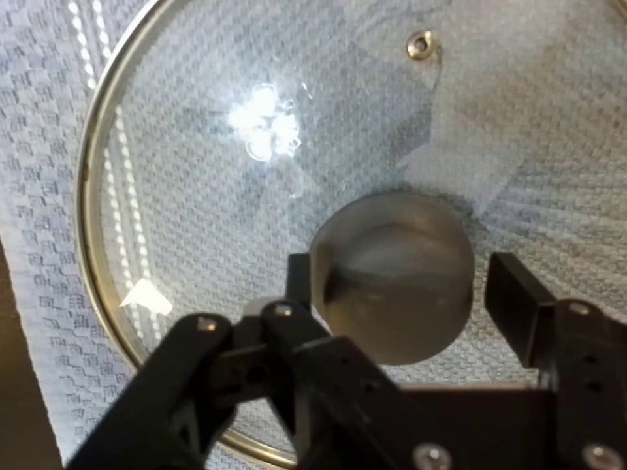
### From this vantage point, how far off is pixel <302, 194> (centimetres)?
Approximately 21.1 centimetres.

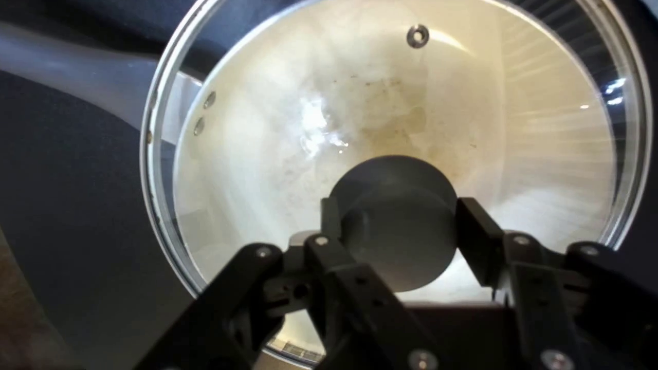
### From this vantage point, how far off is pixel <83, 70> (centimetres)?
Approximately 20.5 centimetres.

